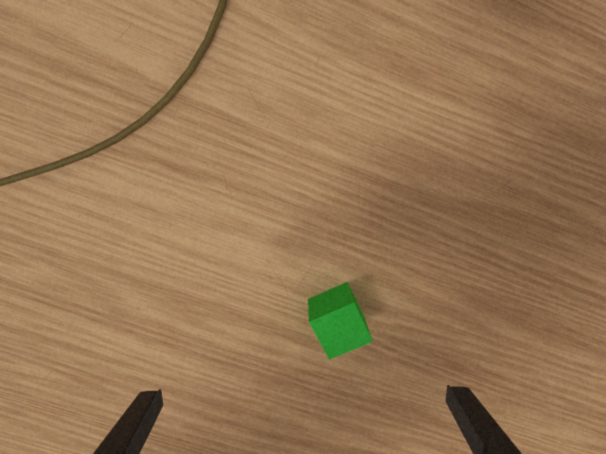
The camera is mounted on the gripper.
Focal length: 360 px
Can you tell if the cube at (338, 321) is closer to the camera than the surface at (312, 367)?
Yes
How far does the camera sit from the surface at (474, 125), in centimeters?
The camera is 20 cm from the surface at (474, 125).
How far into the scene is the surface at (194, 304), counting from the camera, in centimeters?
That's 23 cm.
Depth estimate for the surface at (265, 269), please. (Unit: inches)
9 in, roughly.
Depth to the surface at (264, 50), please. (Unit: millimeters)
Around 187 mm.
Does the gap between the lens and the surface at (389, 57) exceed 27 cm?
No
